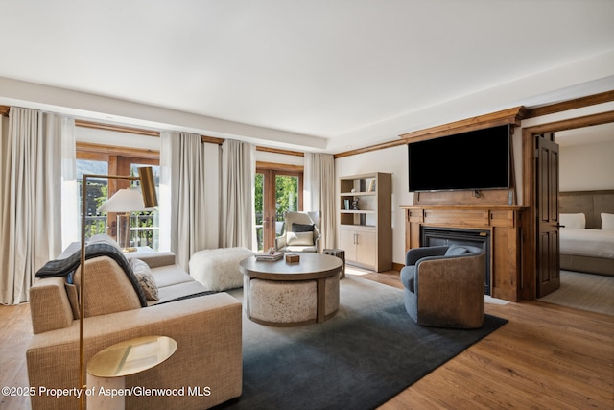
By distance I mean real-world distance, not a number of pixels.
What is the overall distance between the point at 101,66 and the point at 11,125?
65.2 inches

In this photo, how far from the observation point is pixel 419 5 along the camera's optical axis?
2.01 m

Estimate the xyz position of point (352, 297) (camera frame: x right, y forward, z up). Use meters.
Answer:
(0.58, 3.66, -1.18)

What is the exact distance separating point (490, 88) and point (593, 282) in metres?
3.46

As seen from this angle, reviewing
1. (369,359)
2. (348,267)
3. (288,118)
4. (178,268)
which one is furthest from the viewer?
(348,267)

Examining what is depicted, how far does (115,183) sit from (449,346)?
15.8 ft

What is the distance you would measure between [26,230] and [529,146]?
20.7ft

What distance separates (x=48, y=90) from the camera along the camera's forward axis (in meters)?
3.37

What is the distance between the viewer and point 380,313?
313cm

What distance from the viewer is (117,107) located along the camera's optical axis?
149 inches

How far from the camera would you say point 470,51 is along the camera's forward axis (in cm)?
261

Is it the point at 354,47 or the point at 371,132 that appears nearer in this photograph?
the point at 354,47

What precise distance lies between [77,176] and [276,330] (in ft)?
11.8

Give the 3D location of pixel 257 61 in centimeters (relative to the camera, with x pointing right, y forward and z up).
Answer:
(-48, 279, 139)

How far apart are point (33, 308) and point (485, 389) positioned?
2617 millimetres

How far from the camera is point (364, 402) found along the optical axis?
1.73 m

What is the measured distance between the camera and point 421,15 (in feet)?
6.95

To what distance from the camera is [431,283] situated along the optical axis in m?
2.76

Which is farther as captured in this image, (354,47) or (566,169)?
(566,169)

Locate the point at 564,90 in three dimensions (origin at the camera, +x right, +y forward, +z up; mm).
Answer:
(2677, 2973, 1187)

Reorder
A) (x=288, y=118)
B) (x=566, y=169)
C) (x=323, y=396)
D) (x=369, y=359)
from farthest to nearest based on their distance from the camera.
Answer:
(x=566, y=169) → (x=288, y=118) → (x=369, y=359) → (x=323, y=396)

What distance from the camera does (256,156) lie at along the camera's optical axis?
5.71 m

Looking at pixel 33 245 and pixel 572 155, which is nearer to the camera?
pixel 33 245
